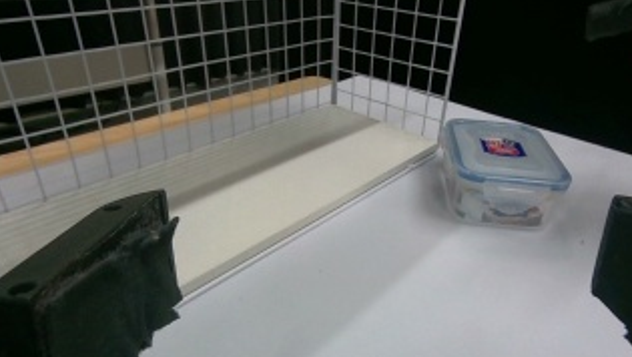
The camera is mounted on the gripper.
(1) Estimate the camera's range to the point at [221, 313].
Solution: The depth is 27.0 centimeters.
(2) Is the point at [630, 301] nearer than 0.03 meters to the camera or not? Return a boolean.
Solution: false
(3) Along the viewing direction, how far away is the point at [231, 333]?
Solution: I'd estimate 25.7 centimeters.
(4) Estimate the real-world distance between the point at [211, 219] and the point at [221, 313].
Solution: roughly 8.4 centimeters
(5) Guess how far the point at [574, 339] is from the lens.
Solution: Estimated at 25.4 centimeters.
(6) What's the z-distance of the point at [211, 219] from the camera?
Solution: About 33.3 centimeters from the camera.
